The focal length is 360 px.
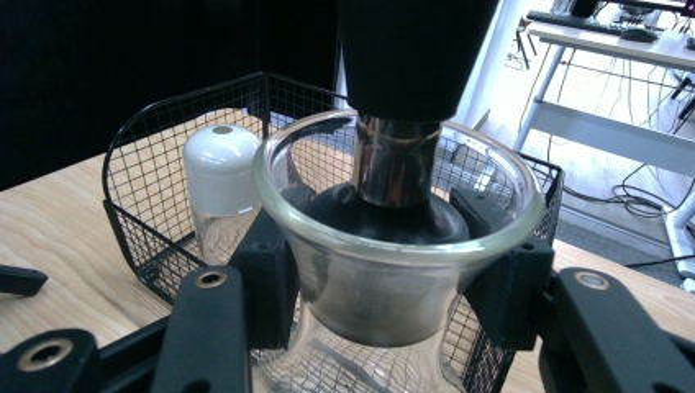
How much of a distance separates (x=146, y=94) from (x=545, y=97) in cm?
168.5

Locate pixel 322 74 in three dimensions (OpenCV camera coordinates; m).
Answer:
(-0.111, -0.545, 1.596)

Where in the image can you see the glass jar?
(394, 271)

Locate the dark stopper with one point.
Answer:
[410,49]

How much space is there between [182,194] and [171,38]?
3.464 feet

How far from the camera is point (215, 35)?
1.42 metres

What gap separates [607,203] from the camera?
5.734ft

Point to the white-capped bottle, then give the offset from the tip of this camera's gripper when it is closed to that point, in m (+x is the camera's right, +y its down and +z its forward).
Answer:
[217, 185], offset (-0.100, -0.014, 0.137)

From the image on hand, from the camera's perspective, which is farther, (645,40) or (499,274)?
(645,40)

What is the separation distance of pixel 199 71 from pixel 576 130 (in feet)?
5.49

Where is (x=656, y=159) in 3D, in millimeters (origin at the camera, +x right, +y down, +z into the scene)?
(1353, -159, 1545)

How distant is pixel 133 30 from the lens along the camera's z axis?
1.14 metres

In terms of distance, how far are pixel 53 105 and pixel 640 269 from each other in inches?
83.86

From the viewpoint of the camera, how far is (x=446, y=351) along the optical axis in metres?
0.33

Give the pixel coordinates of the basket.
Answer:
(130, 221)

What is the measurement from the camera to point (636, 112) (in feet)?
6.25

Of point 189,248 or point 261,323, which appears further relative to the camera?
point 189,248

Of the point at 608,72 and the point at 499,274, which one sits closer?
the point at 499,274

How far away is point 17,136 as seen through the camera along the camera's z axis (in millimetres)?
994

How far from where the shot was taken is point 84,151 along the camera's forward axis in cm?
116.0

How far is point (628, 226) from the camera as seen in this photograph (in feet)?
5.33
